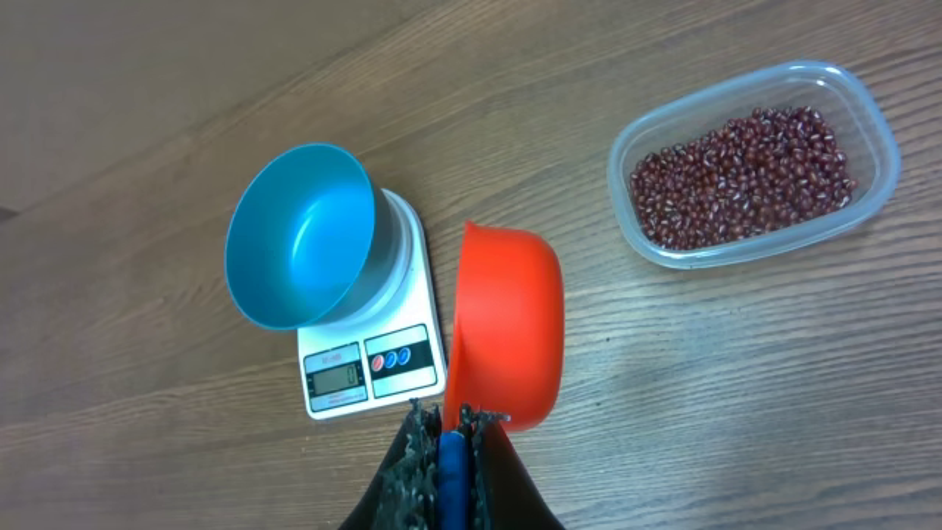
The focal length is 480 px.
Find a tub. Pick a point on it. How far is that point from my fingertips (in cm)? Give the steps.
Where the fingertips would meet: pixel (466, 438), depth ≈ 9.5 cm
Tub: pixel (872, 136), depth ≈ 28.4 cm
Forward = object depth - fingertip depth = 28.4 - 9.5 = 18.9 cm
Right of the fingertips ≈ 24.3 cm
Down from the fingertips ≈ -11.1 cm
Straight-line distance = √(forward² + right² + down²) = √(18.9² + 24.3² + (-11.1)²) = 32.7 cm
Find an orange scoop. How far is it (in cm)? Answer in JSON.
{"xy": [508, 331], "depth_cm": 11.1}
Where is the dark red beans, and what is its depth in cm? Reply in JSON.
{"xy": [744, 177], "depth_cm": 32.8}
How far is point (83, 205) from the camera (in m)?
0.77
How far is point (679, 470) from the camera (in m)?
0.34
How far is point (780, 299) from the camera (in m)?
0.34
